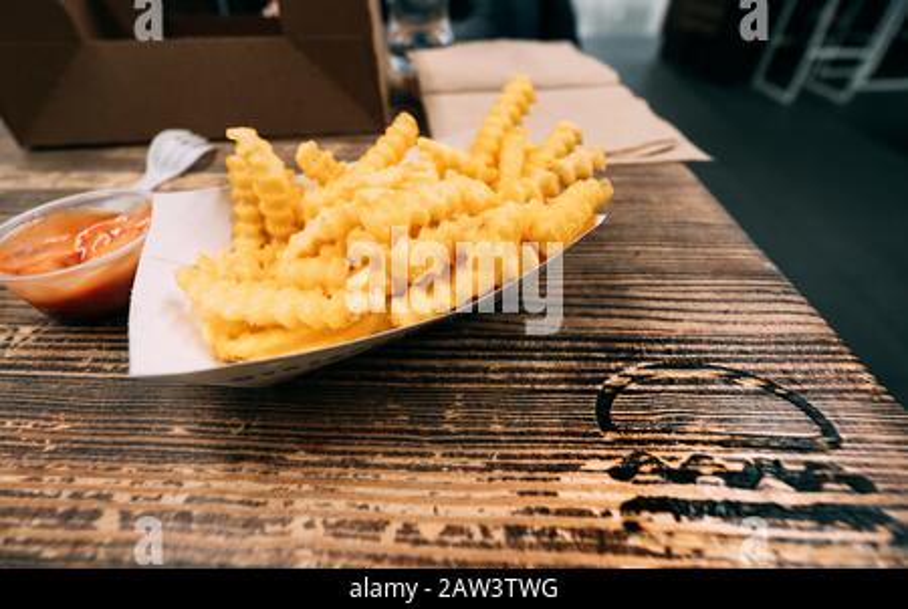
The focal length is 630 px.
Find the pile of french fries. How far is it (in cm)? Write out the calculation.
Location: (388, 230)
Edges: (186, 291), (602, 162)
Size in pixels = sqrt((602 - 186)^2 + (291 - 162)^2) = 436 px
Real size: about 12.7 cm
Depth = focal length * real size / size in pixels = 630 * 12.7 / 436 = 18.4 cm
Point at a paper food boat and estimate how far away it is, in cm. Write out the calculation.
Location: (174, 313)
Edges: (134, 293), (574, 245)
Size in pixels = sqrt((574 - 134)^2 + (293 - 245)^2) = 443 px
Real size: about 13.5 cm
Depth = focal length * real size / size in pixels = 630 * 13.5 / 443 = 19.2 cm
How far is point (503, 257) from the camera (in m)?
0.175
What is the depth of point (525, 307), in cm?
23.4
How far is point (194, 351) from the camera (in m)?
0.178
